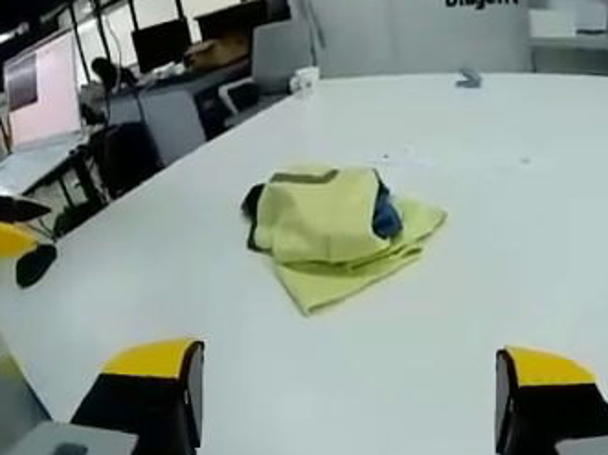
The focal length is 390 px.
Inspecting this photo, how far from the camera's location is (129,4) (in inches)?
170.68

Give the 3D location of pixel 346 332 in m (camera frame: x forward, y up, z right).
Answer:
(0.343, -0.097, 0.037)

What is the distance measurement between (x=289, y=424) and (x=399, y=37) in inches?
108.97

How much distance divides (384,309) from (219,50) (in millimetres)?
2361

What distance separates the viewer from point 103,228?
64.3 cm

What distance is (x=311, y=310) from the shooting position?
0.377 meters

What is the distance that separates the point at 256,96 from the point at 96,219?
76.80 inches

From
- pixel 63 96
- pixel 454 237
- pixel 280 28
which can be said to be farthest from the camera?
pixel 280 28

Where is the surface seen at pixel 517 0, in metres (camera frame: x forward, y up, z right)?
(1.998, 1.496, 1.433)

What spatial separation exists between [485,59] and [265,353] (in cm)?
271.2

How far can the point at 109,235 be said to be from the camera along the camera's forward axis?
24.09 inches

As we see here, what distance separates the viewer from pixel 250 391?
309 millimetres

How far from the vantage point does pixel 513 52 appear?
2.207 metres

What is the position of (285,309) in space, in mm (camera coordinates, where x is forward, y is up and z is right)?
(387, -83, -19)

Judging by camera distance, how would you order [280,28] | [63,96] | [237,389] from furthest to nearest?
[280,28], [63,96], [237,389]

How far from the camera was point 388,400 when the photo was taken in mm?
273

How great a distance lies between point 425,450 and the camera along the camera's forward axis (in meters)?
0.229

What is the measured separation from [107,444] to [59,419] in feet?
1.163

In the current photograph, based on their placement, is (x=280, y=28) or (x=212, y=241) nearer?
(x=212, y=241)

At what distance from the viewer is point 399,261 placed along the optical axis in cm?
40.0

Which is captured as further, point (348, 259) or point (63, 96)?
point (63, 96)

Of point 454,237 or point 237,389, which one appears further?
point 454,237

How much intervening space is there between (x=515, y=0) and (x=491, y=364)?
2.691 metres
